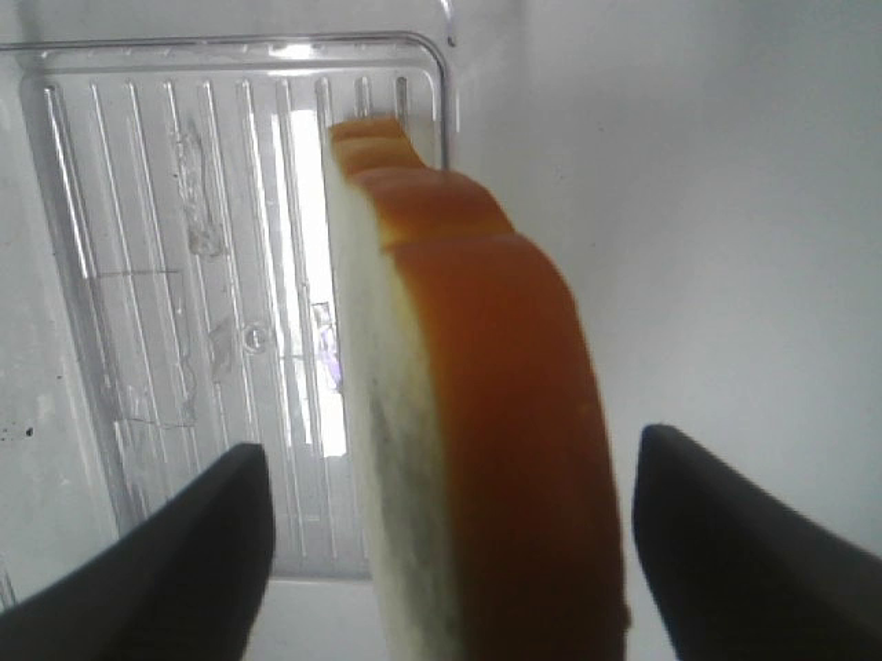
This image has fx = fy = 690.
What's the lateral misalignment of the tray seen at (167, 276) relative to the jaws? Give it in mm. Format: JSON Use signs: + is right.
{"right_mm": -83}

In gripper-forward terms, how far away is the tray seen at (167, 276) from the tips? Give it in mm. Format: JSON
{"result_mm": 105}

Where does the tray seen at (167, 276) lie vertically with respect to the gripper's line of approach, according to the wrist camera? Give it in mm. Format: JSON Positive means down.
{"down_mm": -4}

